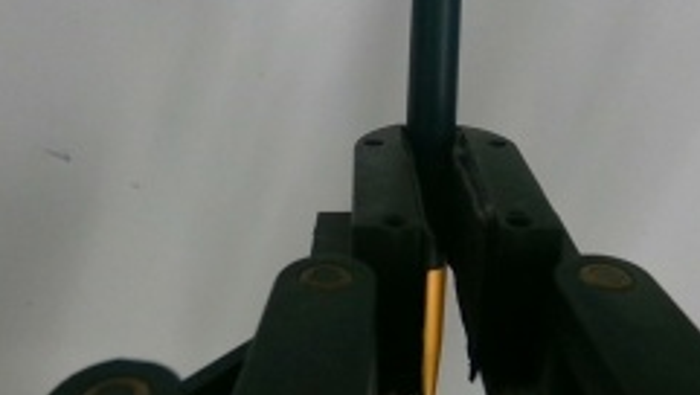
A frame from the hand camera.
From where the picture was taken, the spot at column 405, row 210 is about 7.5 cm away.
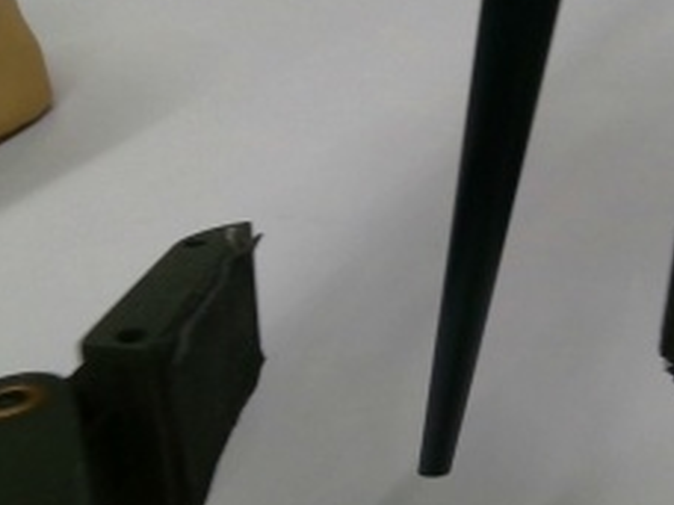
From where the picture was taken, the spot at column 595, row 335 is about 15.3 cm away.
